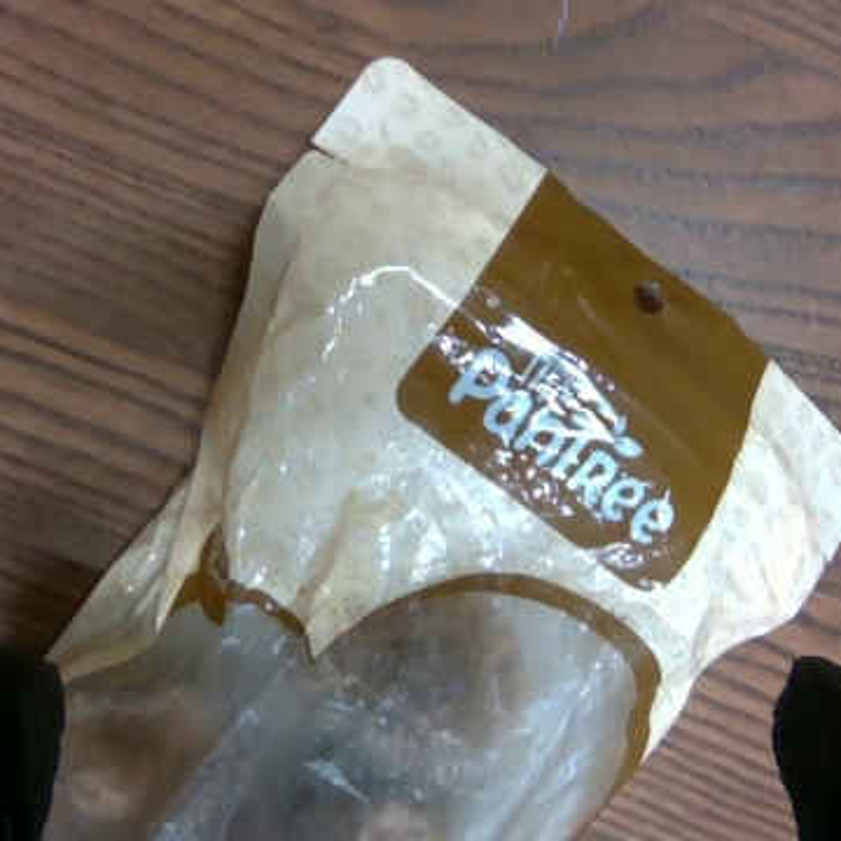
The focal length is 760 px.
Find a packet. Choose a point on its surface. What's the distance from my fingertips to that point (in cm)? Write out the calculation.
Where the fingertips would meet: at (404, 691), depth ≈ 9.5 cm
Packet: at (519, 494), depth ≈ 15.2 cm
Ahead = object depth − fingertip depth = 15.2 − 9.5 = 5.7 cm
Right of the fingertips ≈ 2.3 cm
Down from the fingertips ≈ -1.9 cm
Distance = √(ahead² + right² + down²) = √(5.7² + 2.3² + (-1.9)²) = 6.4 cm
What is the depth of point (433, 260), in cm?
14.9
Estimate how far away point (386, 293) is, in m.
0.146
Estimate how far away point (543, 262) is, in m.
0.155
